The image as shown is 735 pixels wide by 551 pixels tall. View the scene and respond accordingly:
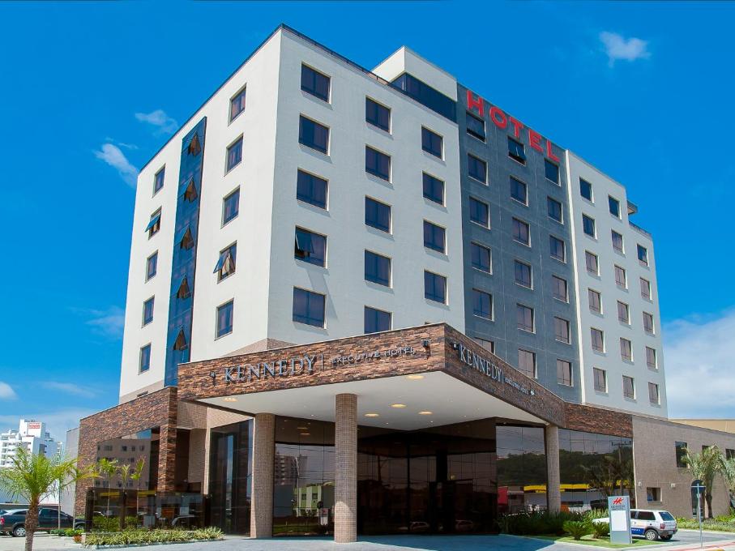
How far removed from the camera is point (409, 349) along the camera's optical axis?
26.6 m

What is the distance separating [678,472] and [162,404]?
36.8 m

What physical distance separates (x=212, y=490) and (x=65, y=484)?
33.6ft

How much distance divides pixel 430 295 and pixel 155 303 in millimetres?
16791

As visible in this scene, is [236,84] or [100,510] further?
[236,84]

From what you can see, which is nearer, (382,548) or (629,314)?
(382,548)

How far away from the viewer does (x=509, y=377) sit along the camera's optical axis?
1297 inches

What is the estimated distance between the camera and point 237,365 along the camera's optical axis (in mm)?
30539

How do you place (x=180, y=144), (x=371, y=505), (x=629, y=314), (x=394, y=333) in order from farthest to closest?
(x=629, y=314)
(x=180, y=144)
(x=371, y=505)
(x=394, y=333)

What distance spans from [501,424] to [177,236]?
69.7 feet

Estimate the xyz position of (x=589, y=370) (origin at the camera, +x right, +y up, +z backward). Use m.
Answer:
(15.44, -6.62, -52.56)

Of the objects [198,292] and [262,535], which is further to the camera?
[198,292]

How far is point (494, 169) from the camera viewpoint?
49.7 m

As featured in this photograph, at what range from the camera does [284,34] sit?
3817 cm

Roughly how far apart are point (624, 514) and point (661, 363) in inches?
1267

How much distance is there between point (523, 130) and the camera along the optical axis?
53671 mm

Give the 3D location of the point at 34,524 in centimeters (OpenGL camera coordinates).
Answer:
(-1116, -835, -2552)

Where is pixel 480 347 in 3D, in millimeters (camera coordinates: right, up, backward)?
(4379, -2767, -29223)

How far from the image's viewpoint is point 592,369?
174ft

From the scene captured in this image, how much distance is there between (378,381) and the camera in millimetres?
28247

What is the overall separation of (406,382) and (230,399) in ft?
26.4

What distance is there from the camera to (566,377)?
51.2 m

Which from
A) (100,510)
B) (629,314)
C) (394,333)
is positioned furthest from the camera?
(629,314)
